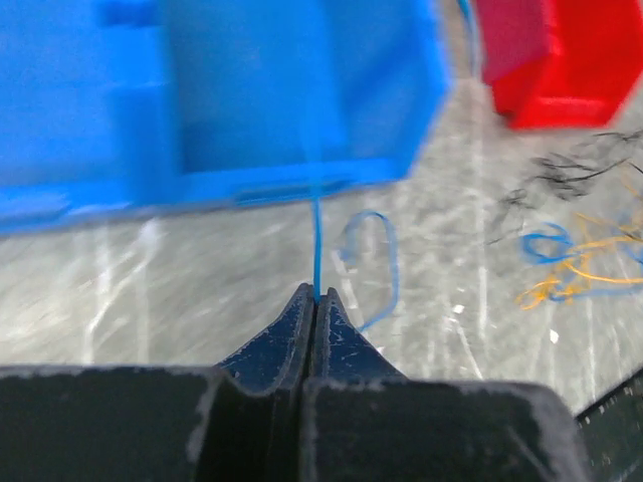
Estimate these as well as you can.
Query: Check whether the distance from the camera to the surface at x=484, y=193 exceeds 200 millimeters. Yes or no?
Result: Yes
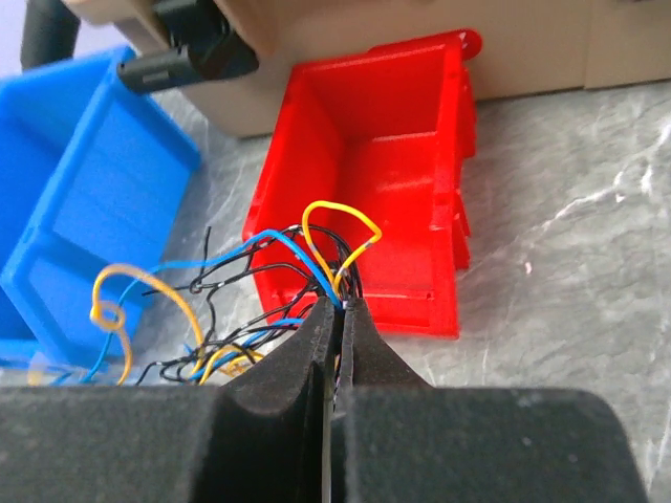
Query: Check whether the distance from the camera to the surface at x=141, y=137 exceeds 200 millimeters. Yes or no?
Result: Yes
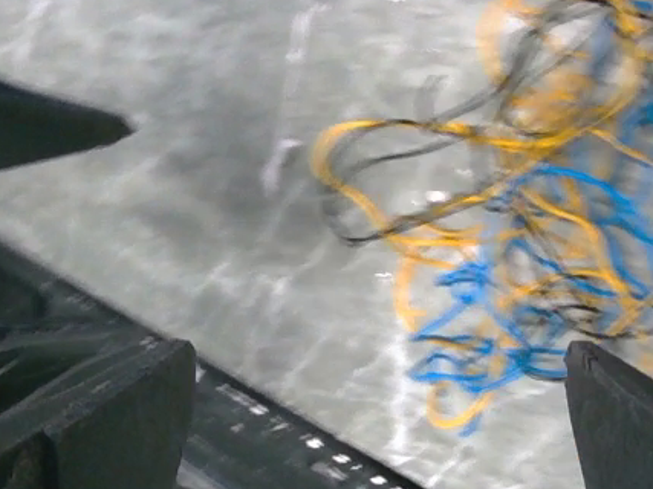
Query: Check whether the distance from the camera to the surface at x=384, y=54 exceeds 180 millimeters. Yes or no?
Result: Yes
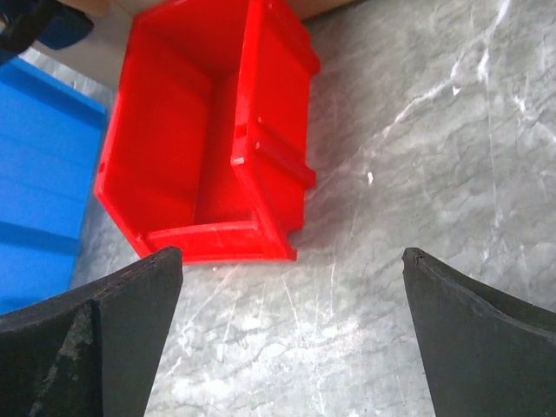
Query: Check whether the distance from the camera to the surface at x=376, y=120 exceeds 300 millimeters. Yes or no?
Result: No
